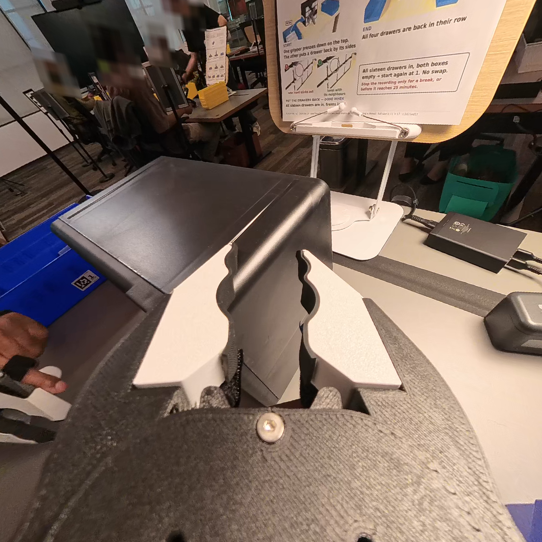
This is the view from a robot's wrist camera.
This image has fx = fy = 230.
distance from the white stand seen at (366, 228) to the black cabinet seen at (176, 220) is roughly 0.36 m
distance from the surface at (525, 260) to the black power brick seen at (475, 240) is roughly 0.07 m
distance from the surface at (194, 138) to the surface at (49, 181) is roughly 3.92 m
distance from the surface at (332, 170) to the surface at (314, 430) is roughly 2.16 m
